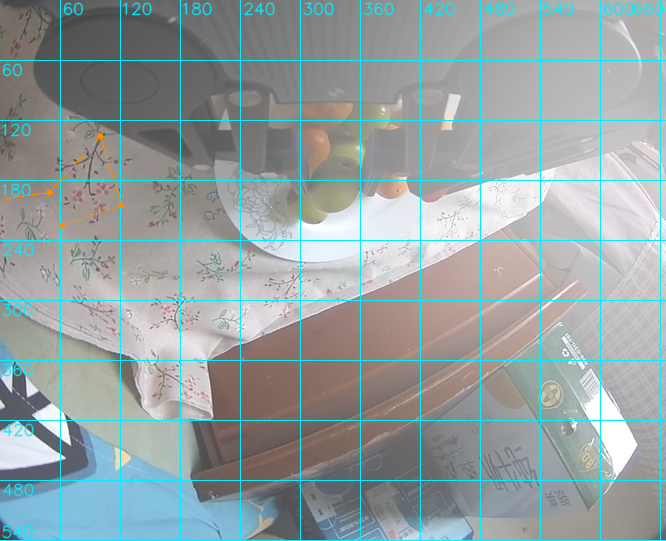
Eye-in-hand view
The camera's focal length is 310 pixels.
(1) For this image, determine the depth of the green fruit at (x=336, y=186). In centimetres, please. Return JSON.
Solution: {"value_cm": 13.5}
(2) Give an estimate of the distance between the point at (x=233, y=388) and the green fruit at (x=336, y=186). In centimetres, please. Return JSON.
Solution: {"value_cm": 24.2}
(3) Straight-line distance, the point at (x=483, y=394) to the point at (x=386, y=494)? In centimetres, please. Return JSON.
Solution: {"value_cm": 24.2}
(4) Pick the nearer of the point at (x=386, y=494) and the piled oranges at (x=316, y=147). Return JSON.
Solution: {"value": "piled oranges at (x=316, y=147)"}
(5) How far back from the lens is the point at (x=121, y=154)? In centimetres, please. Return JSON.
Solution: {"value_cm": 15.0}
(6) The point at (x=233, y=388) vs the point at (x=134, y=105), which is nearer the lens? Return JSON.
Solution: {"value": "point at (x=134, y=105)"}
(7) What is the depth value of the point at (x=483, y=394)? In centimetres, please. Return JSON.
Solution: {"value_cm": 29.2}
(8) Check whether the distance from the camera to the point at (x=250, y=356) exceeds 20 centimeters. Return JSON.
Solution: {"value": true}
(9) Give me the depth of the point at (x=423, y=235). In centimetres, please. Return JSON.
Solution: {"value_cm": 33.1}
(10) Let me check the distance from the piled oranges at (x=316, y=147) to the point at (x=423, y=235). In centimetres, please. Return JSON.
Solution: {"value_cm": 18.9}
